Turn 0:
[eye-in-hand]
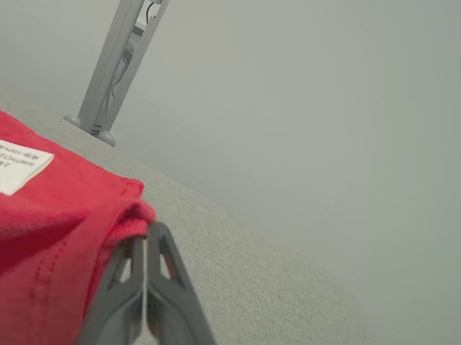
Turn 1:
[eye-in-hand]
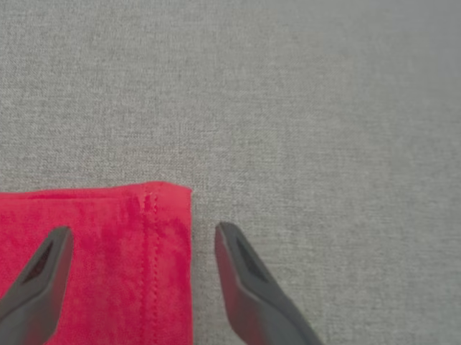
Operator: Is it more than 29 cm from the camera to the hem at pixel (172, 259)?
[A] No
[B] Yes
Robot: [A] No
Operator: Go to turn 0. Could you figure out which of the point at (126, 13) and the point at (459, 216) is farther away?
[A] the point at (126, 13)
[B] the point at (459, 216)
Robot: [B] the point at (459, 216)
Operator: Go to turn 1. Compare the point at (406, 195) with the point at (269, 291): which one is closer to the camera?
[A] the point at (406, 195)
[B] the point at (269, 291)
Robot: [B] the point at (269, 291)
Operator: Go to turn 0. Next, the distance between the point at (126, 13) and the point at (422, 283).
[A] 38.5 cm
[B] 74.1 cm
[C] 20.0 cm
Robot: [B] 74.1 cm
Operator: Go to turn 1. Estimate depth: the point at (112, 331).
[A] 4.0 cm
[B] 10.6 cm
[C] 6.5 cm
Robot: [B] 10.6 cm
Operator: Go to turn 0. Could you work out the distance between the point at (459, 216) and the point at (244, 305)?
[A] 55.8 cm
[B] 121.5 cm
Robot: [A] 55.8 cm
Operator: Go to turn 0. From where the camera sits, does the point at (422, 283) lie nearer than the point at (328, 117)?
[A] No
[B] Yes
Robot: [A] No
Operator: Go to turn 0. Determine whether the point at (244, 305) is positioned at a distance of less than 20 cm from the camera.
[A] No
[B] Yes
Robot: [A] No
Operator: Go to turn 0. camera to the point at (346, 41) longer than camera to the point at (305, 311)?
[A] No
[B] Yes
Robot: [B] Yes
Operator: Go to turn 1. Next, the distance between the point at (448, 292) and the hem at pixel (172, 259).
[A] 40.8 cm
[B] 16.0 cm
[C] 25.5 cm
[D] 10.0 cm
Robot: [D] 10.0 cm
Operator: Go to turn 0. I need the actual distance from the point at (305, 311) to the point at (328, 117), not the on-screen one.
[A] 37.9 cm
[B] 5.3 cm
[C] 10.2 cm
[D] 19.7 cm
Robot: [A] 37.9 cm
